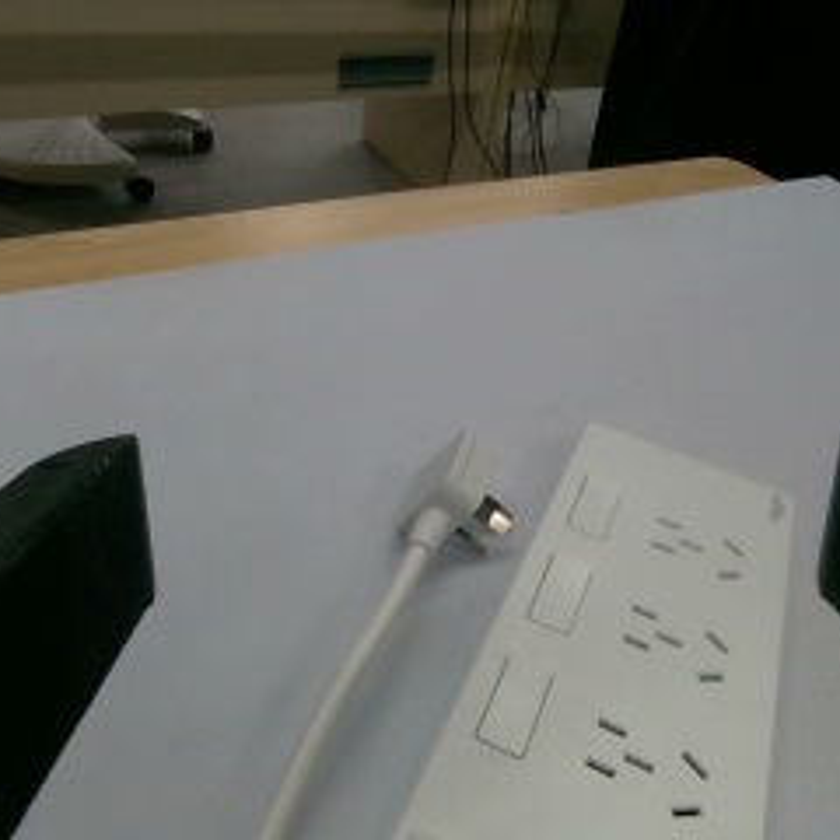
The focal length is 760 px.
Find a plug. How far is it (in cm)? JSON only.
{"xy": [449, 502], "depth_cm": 26.2}
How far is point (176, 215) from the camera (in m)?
1.677
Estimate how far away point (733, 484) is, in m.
0.293
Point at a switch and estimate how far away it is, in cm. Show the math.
Pixel: (512, 715)
Edges: (499, 747), (531, 666)
Span in the image = sqrt((531 - 499)^2 + (747 - 666)^2) = 87 px
Actual span: about 2.6 cm
Depth = focal length * actual span / span in the image = 760 * 2.6 / 87 = 22.7 cm
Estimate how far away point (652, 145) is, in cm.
143.7
